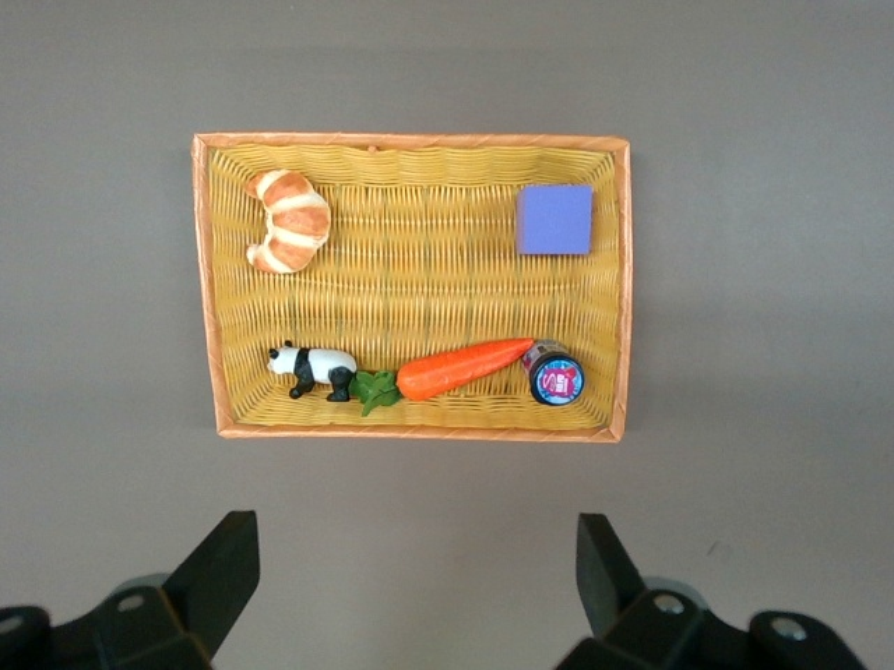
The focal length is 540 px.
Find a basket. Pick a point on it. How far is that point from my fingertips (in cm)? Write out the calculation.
Where the fingertips would meet: pixel (417, 545), depth ~ 16.4 cm
Basket: pixel (416, 272), depth ~ 56.2 cm
Ahead = object depth - fingertip depth = 56.2 - 16.4 = 39.8 cm
Right of the fingertips ~ -2.5 cm
Down from the fingertips ~ -13.3 cm
Straight-line distance = sqrt(ahead**2 + right**2 + down**2) = sqrt(39.8**2 + (-2.5)**2 + (-13.3)**2) = 42.0 cm
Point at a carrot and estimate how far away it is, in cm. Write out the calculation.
Position in the image: (423, 377)
Edges: (398, 387), (534, 341)
Size in the image = sqrt((534 - 398)**2 + (387 - 341)**2) = 144 px
Physical size ~ 14.6 cm
Distance from the camera = focal length * physical size / size in the image = 540 * 14.6 / 144 = 54.8 cm
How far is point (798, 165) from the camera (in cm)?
54.6
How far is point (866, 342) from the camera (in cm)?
57.2
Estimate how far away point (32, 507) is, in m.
0.60
